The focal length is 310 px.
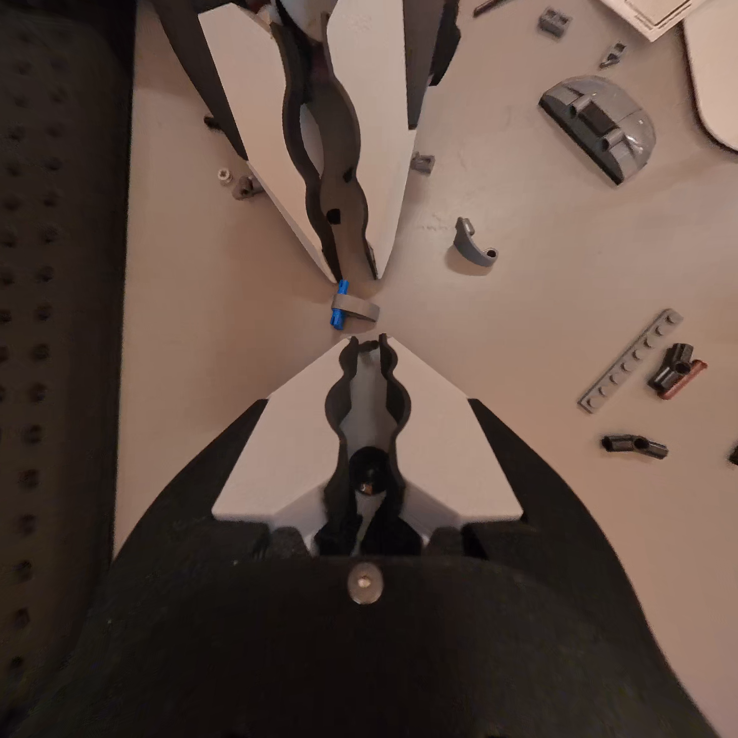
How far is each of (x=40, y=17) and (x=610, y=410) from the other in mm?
398

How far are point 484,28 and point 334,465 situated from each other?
260 mm

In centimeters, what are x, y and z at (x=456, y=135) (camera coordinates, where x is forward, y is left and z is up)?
(17.7, -5.0, 13.4)

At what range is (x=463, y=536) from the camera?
6.2 centimetres

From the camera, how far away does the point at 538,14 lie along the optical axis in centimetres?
18.0

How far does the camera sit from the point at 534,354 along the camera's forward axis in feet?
0.523

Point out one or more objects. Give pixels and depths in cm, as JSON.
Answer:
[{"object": "paper booklet", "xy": [647, 12], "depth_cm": 16.5}, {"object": "dark perforated mat", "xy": [60, 279], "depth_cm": 16.9}, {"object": "small black pin", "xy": [367, 345], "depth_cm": 16.6}]

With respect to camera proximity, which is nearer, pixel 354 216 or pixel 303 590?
pixel 303 590

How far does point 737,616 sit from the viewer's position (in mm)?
137

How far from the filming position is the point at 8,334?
167mm

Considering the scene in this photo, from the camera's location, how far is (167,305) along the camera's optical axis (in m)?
0.183

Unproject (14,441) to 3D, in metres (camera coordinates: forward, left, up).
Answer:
(0.160, 0.183, -0.037)

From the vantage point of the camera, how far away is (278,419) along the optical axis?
86 millimetres

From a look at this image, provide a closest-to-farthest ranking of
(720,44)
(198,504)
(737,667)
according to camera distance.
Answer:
(198,504) → (737,667) → (720,44)

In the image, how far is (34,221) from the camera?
0.174 metres

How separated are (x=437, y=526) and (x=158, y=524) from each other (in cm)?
5.7

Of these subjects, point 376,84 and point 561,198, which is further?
point 561,198

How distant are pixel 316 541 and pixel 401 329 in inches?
4.66
